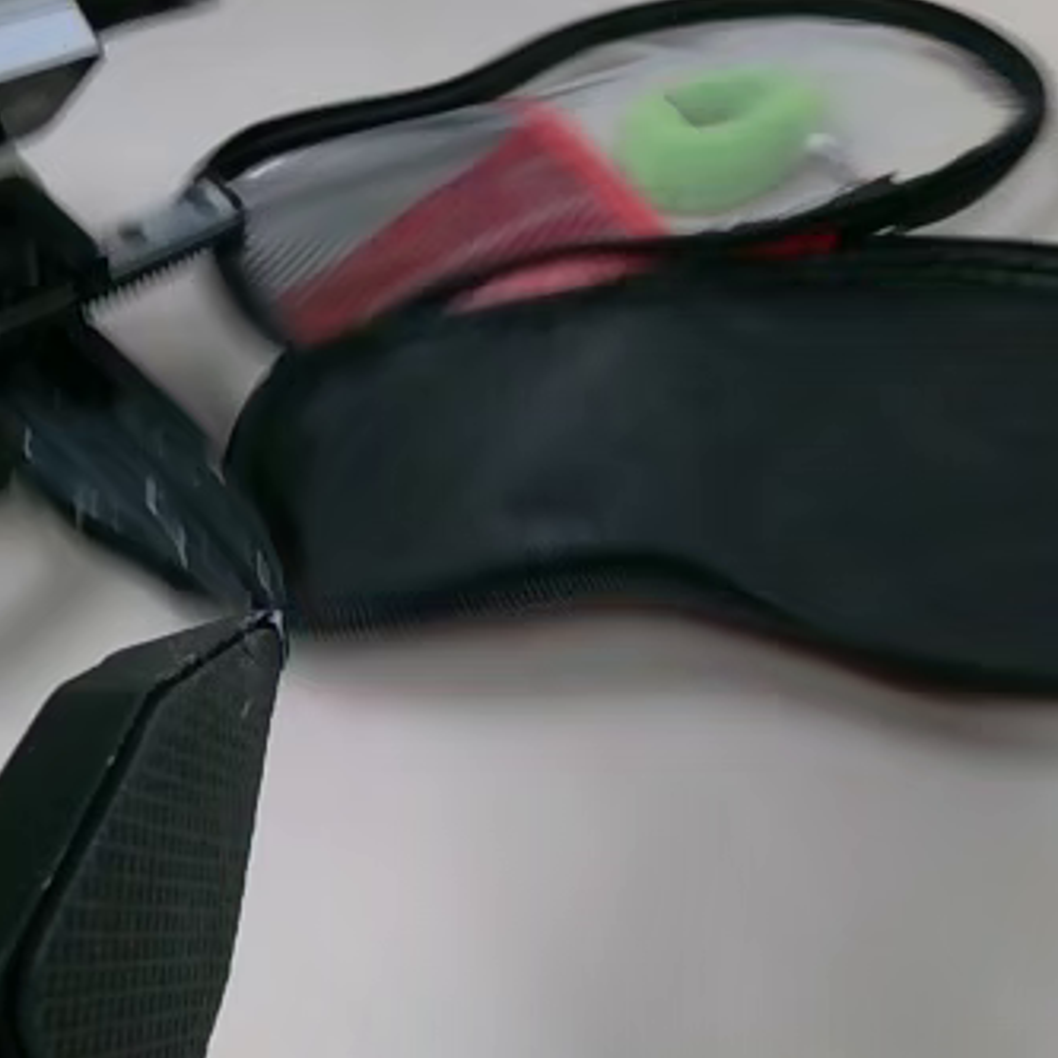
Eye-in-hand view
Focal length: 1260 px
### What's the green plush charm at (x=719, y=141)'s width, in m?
About 0.068 m across.

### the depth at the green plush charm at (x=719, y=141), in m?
The depth is 0.391 m.

